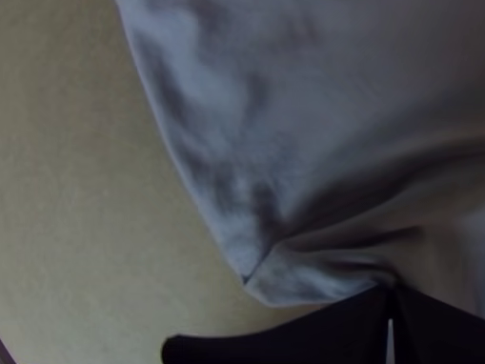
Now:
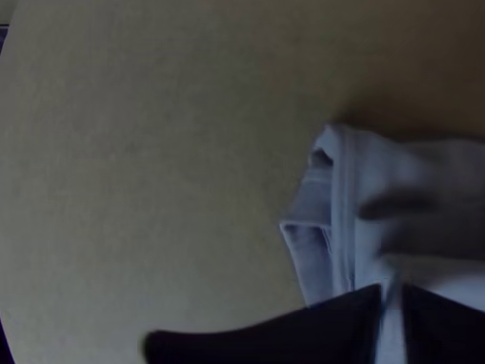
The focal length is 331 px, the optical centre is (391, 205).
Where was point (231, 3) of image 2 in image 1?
out of view
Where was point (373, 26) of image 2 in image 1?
out of view
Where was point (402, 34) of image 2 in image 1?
out of view
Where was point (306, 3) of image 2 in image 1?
out of view
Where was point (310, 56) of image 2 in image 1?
out of view
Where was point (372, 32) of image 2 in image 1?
out of view
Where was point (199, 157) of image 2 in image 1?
out of view
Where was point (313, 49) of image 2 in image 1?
out of view
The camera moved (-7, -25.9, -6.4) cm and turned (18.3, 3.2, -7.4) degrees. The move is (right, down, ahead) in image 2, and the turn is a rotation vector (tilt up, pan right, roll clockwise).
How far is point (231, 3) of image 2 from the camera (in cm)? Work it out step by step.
In image 1: out of view, so can't triangulate
Depth by eye: about 14.6 cm
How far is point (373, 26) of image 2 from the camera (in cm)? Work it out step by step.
In image 1: out of view, so can't triangulate
Depth by eye: about 16.8 cm
